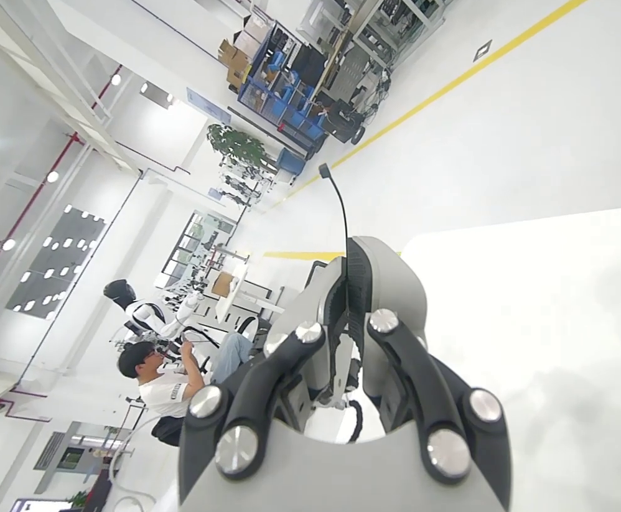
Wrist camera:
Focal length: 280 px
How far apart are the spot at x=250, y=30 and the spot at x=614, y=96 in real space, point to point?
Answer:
519 centimetres
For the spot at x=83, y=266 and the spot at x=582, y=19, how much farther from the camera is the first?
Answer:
496 centimetres
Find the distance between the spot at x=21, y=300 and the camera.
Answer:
582 centimetres
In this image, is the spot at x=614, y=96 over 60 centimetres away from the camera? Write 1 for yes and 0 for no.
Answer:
1
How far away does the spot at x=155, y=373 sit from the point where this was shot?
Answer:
219 centimetres
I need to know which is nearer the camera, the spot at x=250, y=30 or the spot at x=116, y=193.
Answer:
The spot at x=250, y=30
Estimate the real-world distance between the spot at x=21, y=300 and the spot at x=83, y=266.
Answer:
103 centimetres
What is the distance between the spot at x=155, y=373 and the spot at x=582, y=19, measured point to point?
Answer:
336 centimetres
